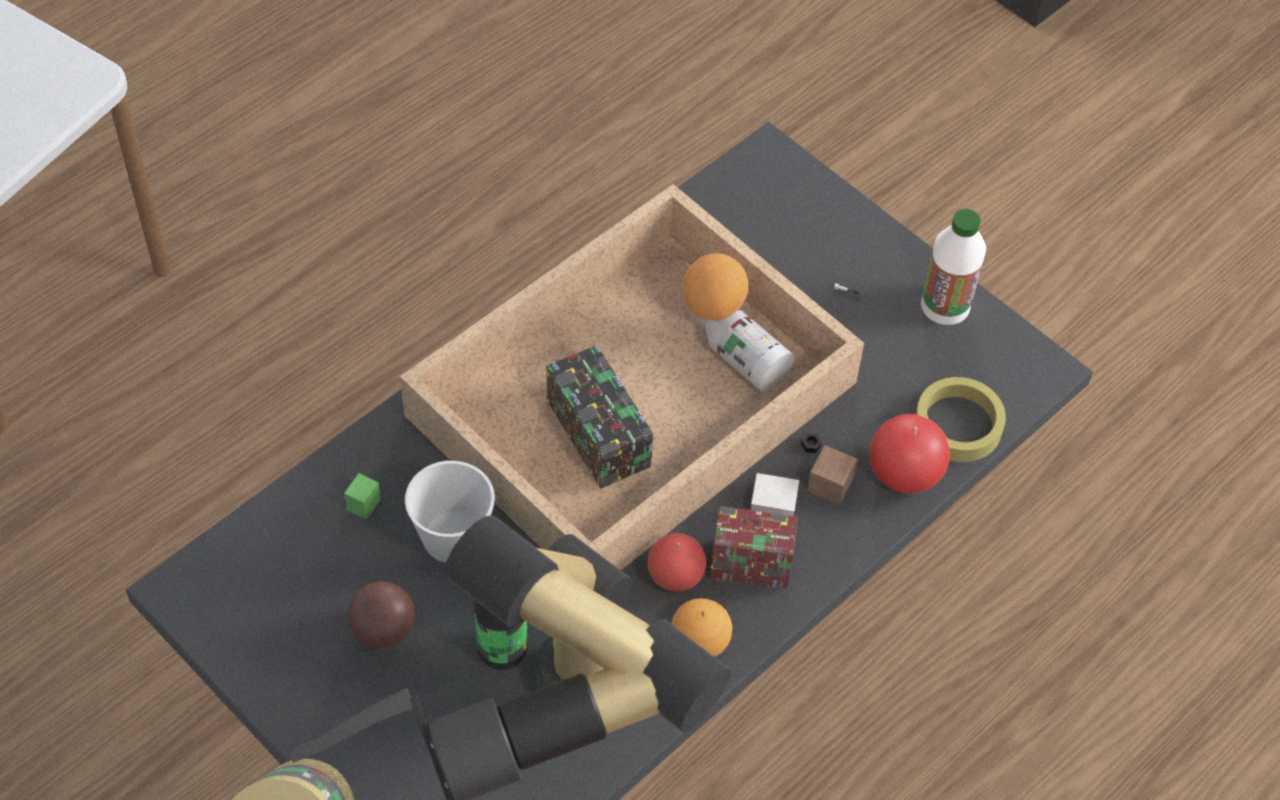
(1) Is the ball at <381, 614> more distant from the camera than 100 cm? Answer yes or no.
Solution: yes
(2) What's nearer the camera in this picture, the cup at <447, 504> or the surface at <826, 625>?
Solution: the cup at <447, 504>
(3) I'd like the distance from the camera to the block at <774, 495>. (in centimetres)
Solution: around 219 cm
